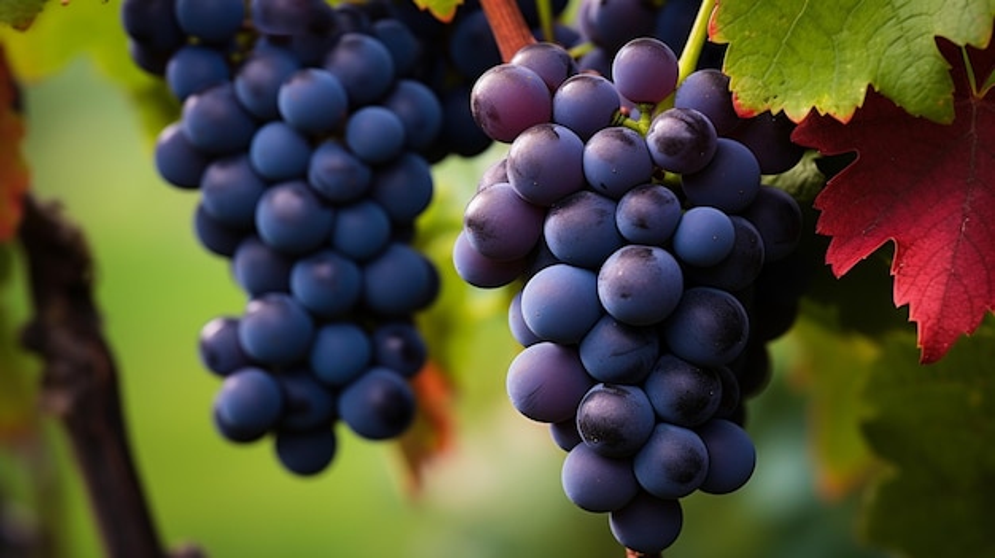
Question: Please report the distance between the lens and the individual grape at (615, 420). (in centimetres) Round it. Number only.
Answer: 38

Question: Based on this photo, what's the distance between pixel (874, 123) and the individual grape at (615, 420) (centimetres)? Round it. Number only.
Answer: 8

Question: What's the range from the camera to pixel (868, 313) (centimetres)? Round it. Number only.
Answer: 48

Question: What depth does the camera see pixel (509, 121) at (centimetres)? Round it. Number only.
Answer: 39

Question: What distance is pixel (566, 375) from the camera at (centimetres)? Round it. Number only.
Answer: 39

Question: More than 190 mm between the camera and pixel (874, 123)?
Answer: Yes

